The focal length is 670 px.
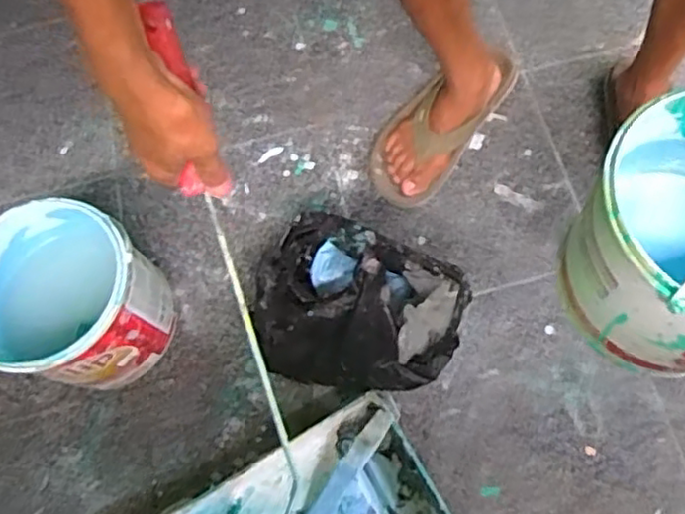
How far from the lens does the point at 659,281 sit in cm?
42.7

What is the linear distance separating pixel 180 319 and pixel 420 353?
1.175 ft

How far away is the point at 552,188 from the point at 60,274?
0.644m

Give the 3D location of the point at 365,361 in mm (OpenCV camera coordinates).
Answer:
(28, 115, 753)

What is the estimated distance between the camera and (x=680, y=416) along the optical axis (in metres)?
0.814

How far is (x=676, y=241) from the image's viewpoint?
580mm

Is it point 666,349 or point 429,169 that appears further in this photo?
point 429,169

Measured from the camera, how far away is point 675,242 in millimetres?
580

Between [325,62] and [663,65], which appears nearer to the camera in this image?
[663,65]

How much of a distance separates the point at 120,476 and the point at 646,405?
64.6 cm

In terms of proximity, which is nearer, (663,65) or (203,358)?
(663,65)

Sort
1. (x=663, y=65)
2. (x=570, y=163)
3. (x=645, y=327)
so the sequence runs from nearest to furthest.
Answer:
(x=645, y=327) < (x=663, y=65) < (x=570, y=163)

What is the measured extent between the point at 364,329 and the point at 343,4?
571 millimetres

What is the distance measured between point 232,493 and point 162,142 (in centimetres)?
48.2

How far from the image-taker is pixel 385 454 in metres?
0.785

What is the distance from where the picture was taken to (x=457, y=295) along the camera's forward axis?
67.5 centimetres

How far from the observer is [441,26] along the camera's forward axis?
2.320ft

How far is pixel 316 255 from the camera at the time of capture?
2.666 ft

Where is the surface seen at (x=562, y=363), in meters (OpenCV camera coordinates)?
(0.279, 0.132, 0.835)

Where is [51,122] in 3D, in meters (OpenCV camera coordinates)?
(-0.436, -0.206, 1.020)

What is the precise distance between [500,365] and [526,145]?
1.040 feet

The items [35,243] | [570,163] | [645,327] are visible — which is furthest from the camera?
[570,163]

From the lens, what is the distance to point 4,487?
33.90 inches
